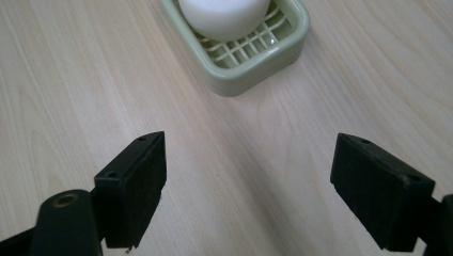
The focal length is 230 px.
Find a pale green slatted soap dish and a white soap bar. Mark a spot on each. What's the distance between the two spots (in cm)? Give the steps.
Pale green slatted soap dish: pixel (266, 50), depth ≈ 16.0 cm
White soap bar: pixel (223, 19), depth ≈ 14.8 cm
Offset in the image plane ≈ 3.3 cm
Depth offset = 16.0 − 14.8 = 1.2 cm
Straight-line distance = √(offset in the image plane² + depth offset²) = √(3.3² + 1.2²) = 3.5 cm
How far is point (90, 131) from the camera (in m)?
0.193
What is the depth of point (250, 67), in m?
0.158
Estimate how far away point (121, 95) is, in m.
0.197
